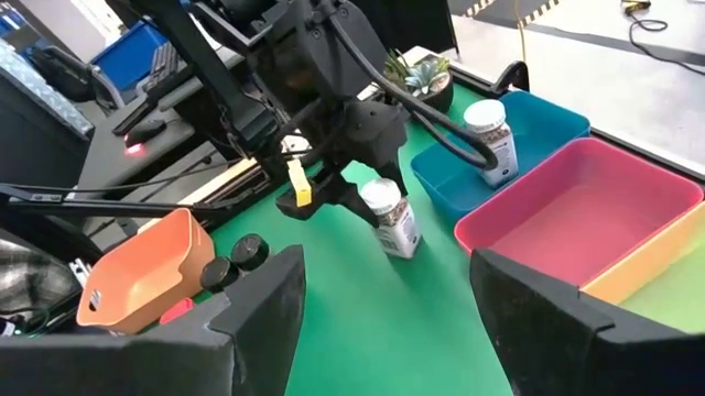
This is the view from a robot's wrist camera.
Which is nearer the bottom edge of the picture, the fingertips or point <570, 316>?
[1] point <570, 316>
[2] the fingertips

[1]

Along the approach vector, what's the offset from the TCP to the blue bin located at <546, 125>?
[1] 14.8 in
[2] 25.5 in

[1]

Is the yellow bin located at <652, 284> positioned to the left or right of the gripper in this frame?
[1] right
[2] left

[1]

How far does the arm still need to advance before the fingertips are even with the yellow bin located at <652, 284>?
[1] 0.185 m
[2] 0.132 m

[1]

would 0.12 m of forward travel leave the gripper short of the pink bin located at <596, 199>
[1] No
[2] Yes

[2]

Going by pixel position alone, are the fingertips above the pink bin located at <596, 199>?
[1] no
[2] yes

[1]

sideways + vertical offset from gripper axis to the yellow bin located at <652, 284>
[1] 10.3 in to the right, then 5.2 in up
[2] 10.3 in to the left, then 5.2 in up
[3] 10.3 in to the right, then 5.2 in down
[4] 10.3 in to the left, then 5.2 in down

[3]

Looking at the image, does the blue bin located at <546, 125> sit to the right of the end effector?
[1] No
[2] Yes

[2]

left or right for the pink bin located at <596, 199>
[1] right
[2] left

[1]

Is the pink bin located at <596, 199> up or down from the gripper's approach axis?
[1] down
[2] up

[1]

